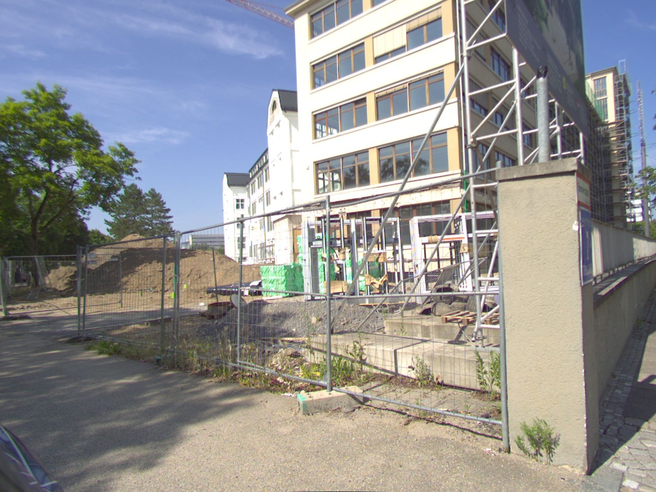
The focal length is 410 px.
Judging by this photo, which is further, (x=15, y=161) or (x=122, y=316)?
(x=15, y=161)

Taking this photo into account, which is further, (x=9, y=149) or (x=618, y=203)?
(x=618, y=203)

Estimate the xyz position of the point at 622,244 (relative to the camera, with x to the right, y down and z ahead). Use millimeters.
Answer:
(44386, -247, 60228)

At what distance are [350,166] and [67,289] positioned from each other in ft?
65.8

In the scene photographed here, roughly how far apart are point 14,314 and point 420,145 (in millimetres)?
16948

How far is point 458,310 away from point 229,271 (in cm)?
1688

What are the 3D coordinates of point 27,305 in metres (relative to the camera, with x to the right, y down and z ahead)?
(-13.30, 2.57, 18.59)

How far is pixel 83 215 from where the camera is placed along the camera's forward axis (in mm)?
26138

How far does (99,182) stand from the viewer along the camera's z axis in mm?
22367

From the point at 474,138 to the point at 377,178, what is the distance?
937 inches

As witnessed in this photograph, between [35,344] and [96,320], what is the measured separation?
4.63 meters

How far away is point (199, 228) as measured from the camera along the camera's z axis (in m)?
6.00

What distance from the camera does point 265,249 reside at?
65962 millimetres

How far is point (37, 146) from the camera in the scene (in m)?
24.2

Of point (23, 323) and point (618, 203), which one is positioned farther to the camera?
point (618, 203)

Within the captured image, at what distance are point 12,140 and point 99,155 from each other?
413cm

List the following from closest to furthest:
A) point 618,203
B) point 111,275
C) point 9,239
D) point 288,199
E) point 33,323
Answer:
point 33,323 → point 111,275 → point 288,199 → point 9,239 → point 618,203

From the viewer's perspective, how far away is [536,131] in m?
2.79

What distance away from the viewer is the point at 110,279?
23.5 m

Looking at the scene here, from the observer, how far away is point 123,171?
25.3m

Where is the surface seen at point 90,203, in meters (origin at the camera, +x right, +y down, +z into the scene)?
(-13.00, -2.29, 22.88)

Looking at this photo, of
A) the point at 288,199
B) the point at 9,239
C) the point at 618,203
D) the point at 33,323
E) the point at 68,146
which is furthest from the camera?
the point at 618,203

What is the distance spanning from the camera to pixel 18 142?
26279mm
